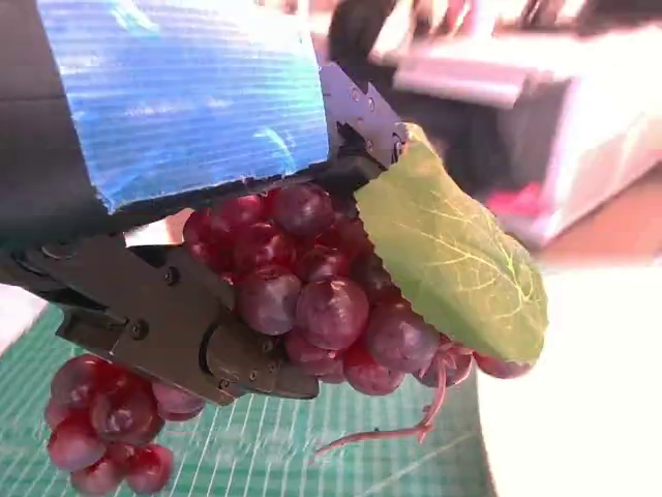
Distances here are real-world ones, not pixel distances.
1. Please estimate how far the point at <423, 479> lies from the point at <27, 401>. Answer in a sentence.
The distance is about 252 millimeters.
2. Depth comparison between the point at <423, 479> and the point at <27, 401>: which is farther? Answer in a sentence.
I'd go with the point at <27, 401>.
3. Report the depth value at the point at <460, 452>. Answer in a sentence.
It's roughly 223 millimeters from the lens.
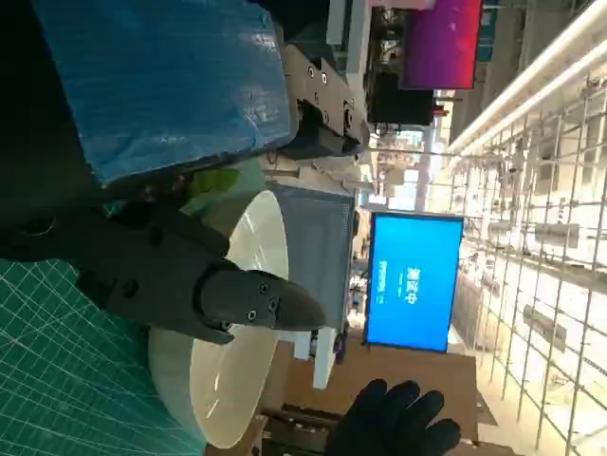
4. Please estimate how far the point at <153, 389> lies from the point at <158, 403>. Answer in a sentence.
The distance is about 19 millimeters.
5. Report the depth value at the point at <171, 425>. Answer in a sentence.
It's roughly 325 millimeters from the lens.
